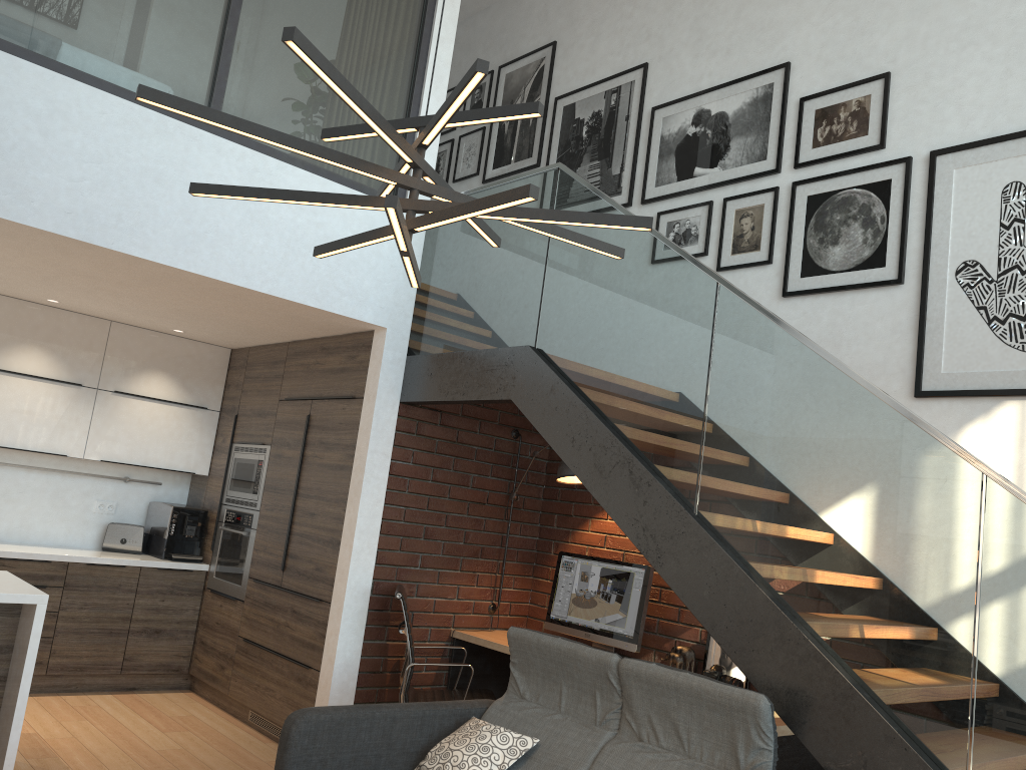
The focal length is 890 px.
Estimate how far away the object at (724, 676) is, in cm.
432.4
